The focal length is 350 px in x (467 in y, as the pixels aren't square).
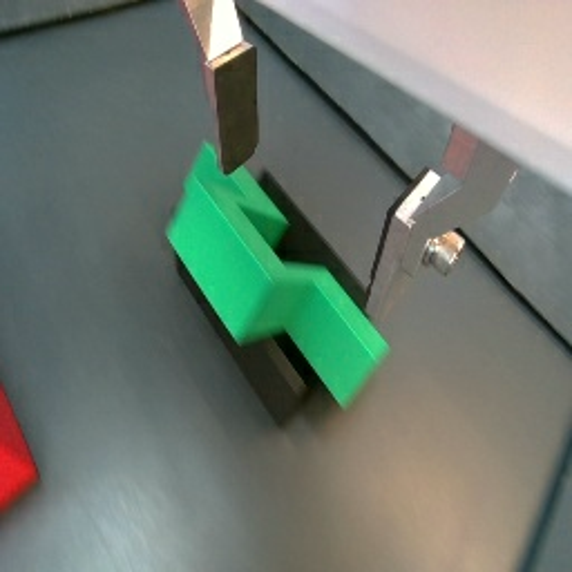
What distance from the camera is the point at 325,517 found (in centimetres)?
21.0

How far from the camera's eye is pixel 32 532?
0.595ft

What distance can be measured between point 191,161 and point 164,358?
0.148 m

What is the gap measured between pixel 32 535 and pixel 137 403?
0.069m

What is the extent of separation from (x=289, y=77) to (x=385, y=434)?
31.6cm

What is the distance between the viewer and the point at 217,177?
0.241 meters

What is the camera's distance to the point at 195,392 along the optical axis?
229 mm

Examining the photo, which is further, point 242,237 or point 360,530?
point 360,530

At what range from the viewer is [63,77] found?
13.27 inches

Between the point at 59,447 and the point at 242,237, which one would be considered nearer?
the point at 242,237

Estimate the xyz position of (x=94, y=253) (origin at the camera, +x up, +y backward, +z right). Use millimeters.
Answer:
(20, -260, -138)

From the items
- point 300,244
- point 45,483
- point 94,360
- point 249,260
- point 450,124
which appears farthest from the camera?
point 450,124

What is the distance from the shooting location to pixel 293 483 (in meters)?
0.216

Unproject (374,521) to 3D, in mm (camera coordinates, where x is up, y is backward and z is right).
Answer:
(-108, -214, 59)

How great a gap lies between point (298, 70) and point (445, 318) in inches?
10.81

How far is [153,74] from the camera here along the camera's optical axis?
363 millimetres

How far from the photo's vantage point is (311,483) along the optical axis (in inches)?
8.57

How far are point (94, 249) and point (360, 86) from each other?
0.961 feet

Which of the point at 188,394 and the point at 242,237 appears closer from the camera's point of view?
the point at 242,237

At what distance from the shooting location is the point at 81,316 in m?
0.237

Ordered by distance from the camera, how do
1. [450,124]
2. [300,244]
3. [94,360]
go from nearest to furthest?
1. [94,360]
2. [300,244]
3. [450,124]

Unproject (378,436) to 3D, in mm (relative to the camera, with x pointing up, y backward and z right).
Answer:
(-76, -239, 68)

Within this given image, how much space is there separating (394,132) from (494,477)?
254mm
